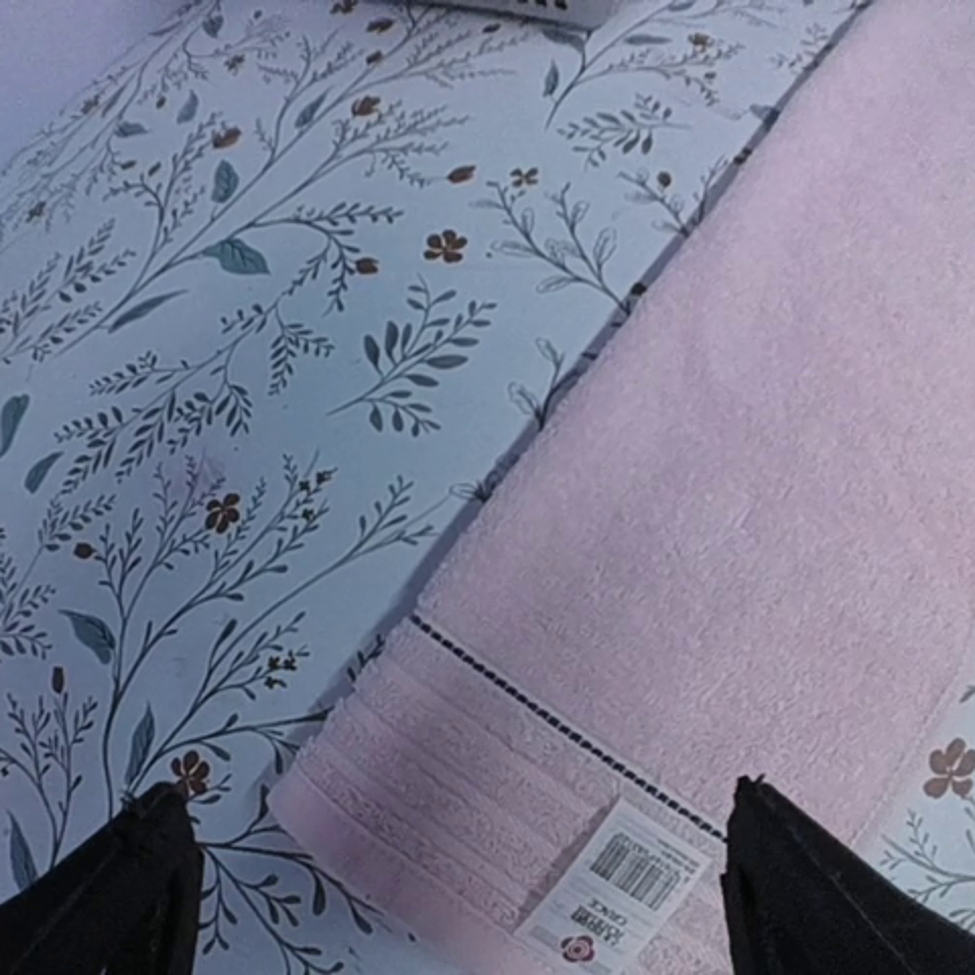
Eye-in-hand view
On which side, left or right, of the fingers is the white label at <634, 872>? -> right
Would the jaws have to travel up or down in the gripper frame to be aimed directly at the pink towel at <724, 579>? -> down
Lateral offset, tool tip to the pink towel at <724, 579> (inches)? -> right by 3.0
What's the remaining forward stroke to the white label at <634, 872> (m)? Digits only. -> 0.041
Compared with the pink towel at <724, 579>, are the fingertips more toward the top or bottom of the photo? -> bottom
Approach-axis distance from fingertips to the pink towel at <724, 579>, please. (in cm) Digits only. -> 9.6
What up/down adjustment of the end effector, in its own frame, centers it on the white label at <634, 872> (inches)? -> down by 3.3
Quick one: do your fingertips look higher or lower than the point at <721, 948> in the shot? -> higher
